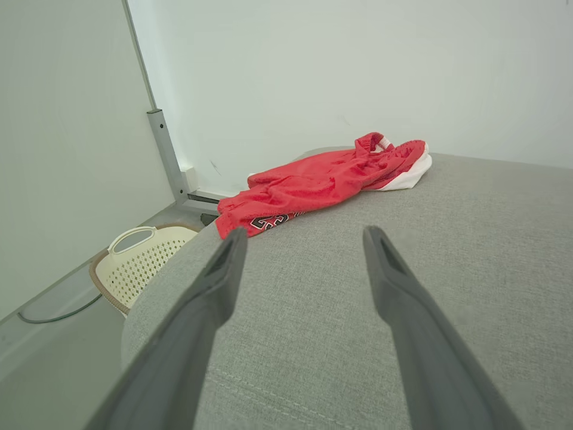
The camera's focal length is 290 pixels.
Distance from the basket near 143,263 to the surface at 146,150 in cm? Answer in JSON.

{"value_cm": 34.3}

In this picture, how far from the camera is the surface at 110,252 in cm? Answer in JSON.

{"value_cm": 68.1}

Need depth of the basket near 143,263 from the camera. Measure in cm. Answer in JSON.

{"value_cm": 75.5}

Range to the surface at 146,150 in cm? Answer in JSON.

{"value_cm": 87.7}

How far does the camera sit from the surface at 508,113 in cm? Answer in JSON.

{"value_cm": 56.5}

